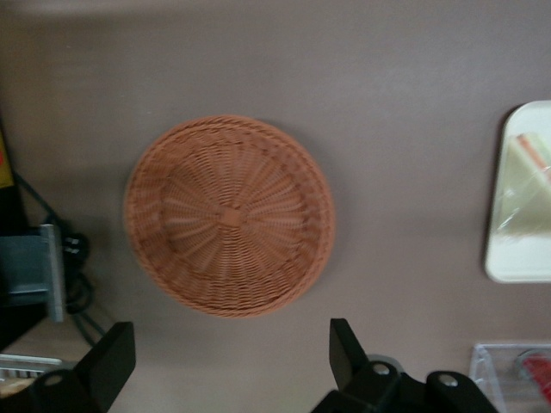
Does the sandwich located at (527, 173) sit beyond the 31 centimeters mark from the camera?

yes

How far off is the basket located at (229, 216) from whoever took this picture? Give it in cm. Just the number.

50.3

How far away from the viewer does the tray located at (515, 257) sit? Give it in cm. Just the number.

50.9

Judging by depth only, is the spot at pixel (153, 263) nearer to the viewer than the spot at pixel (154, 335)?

yes

